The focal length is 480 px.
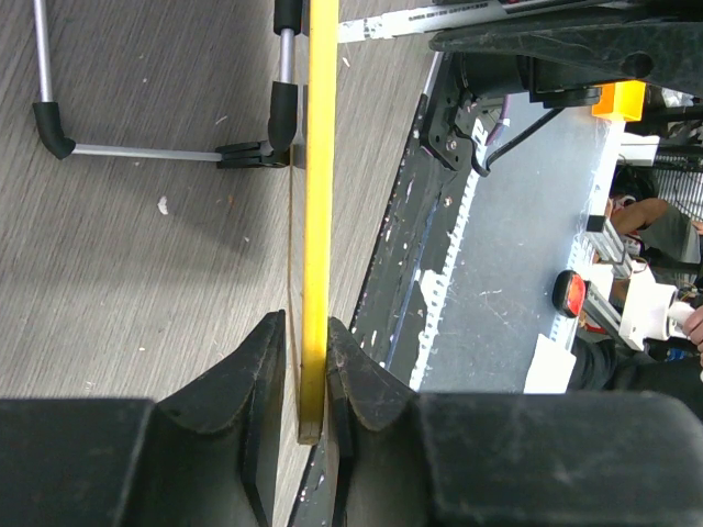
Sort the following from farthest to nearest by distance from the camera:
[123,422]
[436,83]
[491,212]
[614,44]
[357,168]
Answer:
[491,212] > [436,83] > [357,168] > [614,44] > [123,422]

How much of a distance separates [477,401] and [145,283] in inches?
10.15

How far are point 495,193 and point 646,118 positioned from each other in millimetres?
2914

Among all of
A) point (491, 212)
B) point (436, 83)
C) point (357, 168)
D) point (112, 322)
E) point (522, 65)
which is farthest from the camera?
point (491, 212)

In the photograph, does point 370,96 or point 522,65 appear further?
point 522,65

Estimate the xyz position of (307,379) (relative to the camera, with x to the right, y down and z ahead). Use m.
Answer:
(-0.011, 0.028, 0.112)

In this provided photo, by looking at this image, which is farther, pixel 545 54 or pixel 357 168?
pixel 357 168

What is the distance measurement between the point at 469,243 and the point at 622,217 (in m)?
3.08

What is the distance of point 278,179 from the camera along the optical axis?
324mm

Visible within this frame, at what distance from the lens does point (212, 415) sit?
0.229ft

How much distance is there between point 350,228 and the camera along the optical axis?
0.39m

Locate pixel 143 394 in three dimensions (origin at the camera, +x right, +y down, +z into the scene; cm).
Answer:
(-12.3, 7.7, 26.8)

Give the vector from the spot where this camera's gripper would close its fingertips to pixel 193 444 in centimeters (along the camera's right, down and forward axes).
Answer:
(0.2, -0.2, -10.6)

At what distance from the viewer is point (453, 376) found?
542mm

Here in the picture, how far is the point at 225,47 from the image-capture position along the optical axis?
280 mm

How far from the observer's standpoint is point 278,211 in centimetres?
32.7

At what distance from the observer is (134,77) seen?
241 millimetres

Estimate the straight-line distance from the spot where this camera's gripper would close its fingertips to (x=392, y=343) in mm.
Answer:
308

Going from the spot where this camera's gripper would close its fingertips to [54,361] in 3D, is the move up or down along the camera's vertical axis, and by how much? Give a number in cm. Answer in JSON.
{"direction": "down", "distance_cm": 3.1}

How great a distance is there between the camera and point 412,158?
17.23 inches

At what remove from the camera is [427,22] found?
193 millimetres

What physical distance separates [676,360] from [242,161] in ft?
3.84

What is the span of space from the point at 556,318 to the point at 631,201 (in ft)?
10.22

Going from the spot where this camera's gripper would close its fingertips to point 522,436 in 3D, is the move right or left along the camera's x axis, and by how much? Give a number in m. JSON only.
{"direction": "right", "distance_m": 0.028}

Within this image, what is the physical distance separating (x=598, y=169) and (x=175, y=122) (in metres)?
0.78

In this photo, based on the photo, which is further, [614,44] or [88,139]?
[88,139]

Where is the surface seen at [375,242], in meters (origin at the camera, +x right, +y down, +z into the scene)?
(0.019, -0.018, 0.413)
